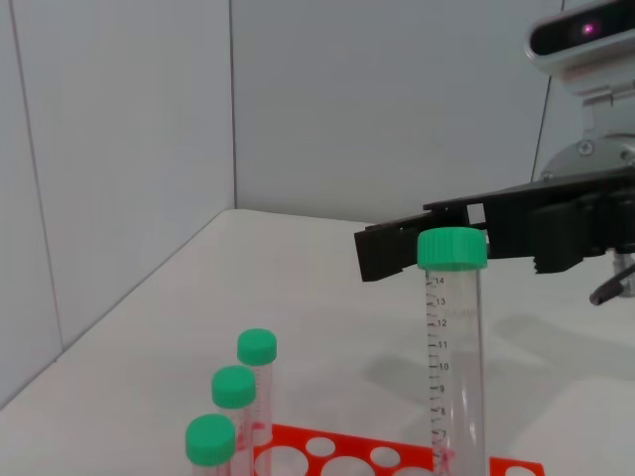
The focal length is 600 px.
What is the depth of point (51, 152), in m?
0.441
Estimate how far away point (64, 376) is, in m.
0.465
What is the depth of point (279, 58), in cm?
71.7
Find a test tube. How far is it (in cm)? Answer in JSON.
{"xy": [210, 435], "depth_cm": 25.2}
